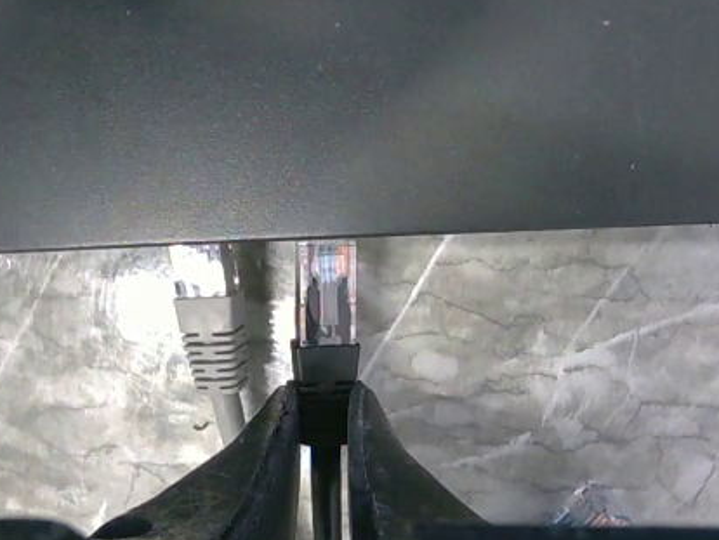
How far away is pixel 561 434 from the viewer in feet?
0.493

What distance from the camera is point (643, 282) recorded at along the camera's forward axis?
14.3 centimetres

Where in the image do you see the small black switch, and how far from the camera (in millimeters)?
[303, 65], 123 millimeters

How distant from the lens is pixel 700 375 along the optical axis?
5.65 inches

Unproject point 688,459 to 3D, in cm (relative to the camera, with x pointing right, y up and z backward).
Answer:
(7.2, -4.1, -14.6)

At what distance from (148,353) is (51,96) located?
0.063m

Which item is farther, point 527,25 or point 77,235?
point 77,235

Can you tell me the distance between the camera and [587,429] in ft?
0.489

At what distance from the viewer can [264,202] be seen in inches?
5.08

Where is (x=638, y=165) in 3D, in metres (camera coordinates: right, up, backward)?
(0.047, 0.017, -0.116)

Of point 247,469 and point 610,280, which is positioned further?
point 610,280

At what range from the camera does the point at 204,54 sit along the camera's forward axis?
4.93 inches

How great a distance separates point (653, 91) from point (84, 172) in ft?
0.340

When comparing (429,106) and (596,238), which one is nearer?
(429,106)

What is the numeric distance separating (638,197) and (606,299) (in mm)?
33

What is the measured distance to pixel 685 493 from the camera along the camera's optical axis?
148 millimetres

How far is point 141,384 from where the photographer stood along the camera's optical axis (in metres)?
0.165

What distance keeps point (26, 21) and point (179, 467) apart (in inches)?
4.11
